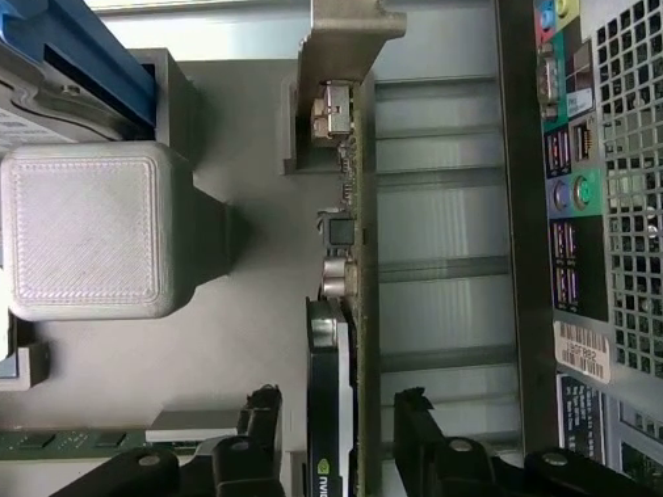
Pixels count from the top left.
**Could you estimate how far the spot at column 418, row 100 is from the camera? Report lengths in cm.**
Estimated at 22.9 cm.

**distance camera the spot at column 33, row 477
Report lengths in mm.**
The camera is 214 mm from the spot at column 33, row 477.

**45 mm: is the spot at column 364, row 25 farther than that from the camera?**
Yes

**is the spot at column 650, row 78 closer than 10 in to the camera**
Yes

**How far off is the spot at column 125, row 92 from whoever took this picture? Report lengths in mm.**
About 152 mm.

